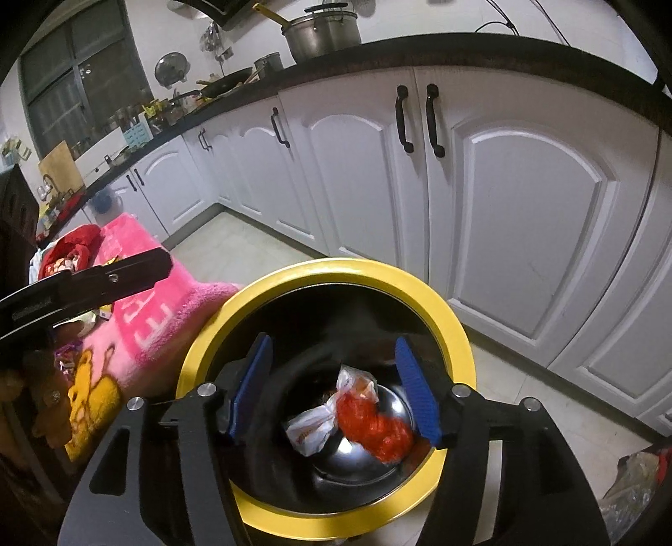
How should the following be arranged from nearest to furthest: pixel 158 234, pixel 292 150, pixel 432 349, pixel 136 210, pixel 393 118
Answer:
pixel 432 349
pixel 393 118
pixel 292 150
pixel 136 210
pixel 158 234

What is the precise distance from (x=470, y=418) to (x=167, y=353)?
0.902 feet

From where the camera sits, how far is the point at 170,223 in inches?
59.58

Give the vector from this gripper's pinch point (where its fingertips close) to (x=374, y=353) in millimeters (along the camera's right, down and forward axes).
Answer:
(59, 79, 237)

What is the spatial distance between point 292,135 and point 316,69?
24.6 cm

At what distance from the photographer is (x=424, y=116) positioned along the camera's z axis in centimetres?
34.6

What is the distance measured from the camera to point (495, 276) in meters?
0.449

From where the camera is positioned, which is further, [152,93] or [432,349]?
[152,93]

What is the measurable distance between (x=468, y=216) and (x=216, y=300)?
1.406ft

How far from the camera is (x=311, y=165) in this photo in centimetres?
65.9

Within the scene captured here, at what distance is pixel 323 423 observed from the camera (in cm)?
35.0

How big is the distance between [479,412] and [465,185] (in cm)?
41.5

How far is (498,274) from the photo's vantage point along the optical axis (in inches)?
17.34

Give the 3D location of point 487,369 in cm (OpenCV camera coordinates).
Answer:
(41.9, 25.6, 58.1)

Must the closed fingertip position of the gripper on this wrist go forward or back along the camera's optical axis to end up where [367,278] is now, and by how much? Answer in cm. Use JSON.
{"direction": "forward", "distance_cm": 13.5}

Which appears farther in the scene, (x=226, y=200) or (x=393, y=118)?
(x=226, y=200)

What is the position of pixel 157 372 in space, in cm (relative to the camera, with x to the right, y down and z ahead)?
(-19.0, 10.4, 21.6)

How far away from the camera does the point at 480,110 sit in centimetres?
27.1

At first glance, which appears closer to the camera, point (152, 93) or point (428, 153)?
point (428, 153)

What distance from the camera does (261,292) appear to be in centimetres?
28.6

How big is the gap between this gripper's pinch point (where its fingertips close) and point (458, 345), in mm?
112

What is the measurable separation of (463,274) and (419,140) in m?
0.298

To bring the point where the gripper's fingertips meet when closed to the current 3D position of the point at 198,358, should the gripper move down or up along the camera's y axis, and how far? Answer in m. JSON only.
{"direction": "down", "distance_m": 0.051}

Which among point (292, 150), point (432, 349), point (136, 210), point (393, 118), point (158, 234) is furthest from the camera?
point (158, 234)

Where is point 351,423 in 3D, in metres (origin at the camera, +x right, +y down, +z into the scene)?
(0.025, 0.212, 0.327)

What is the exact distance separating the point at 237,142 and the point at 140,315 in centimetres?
87.0

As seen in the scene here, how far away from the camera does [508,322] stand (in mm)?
488
